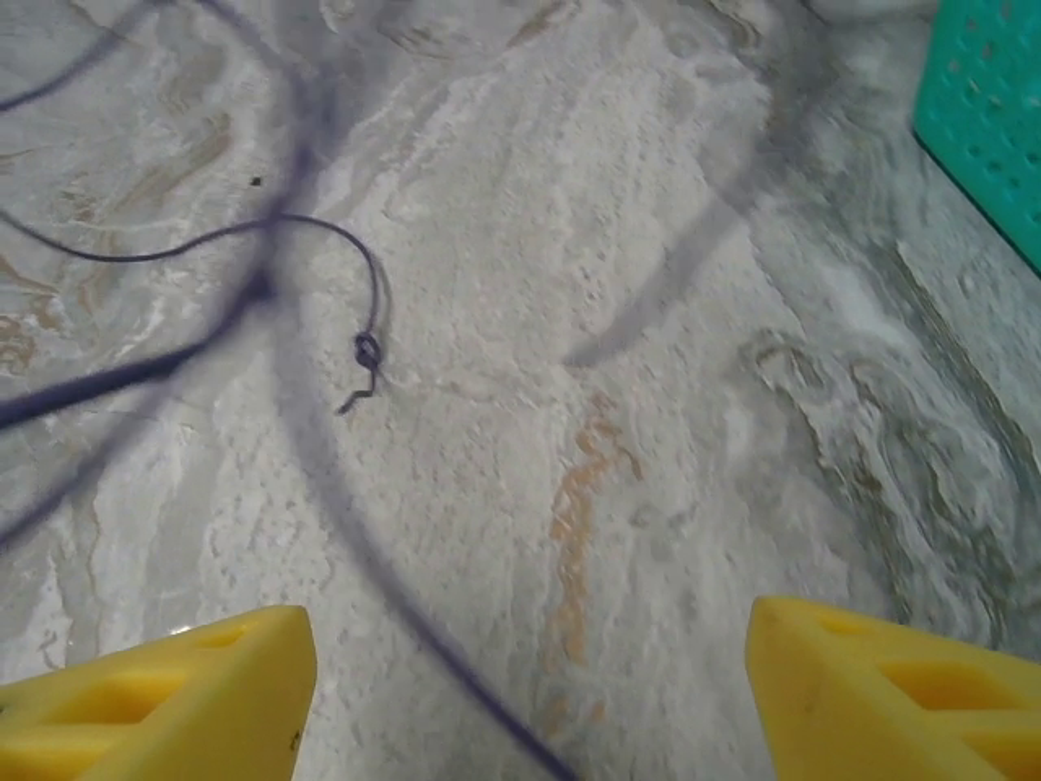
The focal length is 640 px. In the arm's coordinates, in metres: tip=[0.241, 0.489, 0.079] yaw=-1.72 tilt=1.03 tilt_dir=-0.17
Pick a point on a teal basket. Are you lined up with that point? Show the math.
Teal basket: pixel (978, 113)
Where the gripper would land, going straight down: (524, 693)
Error right in the image ≈ 0.148 m
Error up in the image ≈ 0.161 m
Image right, in the arm's axes = (cos(yaw), sin(yaw)) = (cos(-1.72), sin(-1.72)) = (-0.149, -0.989)
Image up, in the arm's axes = (-sin(yaw), cos(yaw)) = (0.989, -0.149)
Move = error right × image right + error up × image up = 0.148 × (-0.149, -0.989) + 0.161 × (0.989, -0.149) = (0.137, -0.170) m
Goal = tip + move = (0.241, 0.489) + (0.137, -0.170) = (0.378, 0.319) m
Length of the move = √(0.137² + (-0.170)²) = 0.218 m
Lined up (within 0.02 m)? 0.218 ≥ 0.02, so no
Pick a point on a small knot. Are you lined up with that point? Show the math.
Small knot: pixel (366, 349)
Where the gripper would land, going straight down: (524, 693)
Error right in the image ≈ -0.045 m
Error up in the image ≈ 0.093 m
Image right, in the arm's axes = (cos(yaw), sin(yaw)) = (cos(-1.72), sin(-1.72)) = (-0.149, -0.989)
Image up, in the arm's axes = (-sin(yaw), cos(yaw)) = (0.989, -0.149)
Move = error right × image right + error up × image up = -0.045 × (-0.149, -0.989) + 0.093 × (0.989, -0.149) = (0.099, 0.031) m
Goal = tip + move = (0.241, 0.489) + (0.099, 0.031) = (0.340, 0.520) m
Length of the move = √(0.099² + 0.031²) = 0.104 m
Lined up (within 0.02 m)? 0.104 ≥ 0.02, so no
